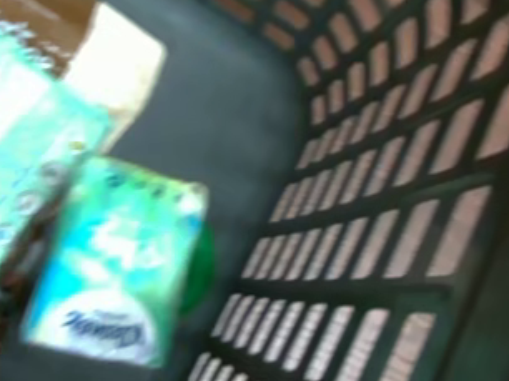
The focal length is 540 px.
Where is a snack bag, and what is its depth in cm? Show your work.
Location: (103, 306)
Edges: (90, 356), (144, 169)
Span in the image = sqrt((144 - 90)^2 + (356 - 169)^2) = 195 px
True span: about 7.4 cm
Depth = focal length * true span / span in the image = 540 * 7.4 / 195 = 20.5 cm
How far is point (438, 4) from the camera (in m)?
0.221
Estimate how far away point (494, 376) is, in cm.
10.2
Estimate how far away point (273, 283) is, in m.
0.258
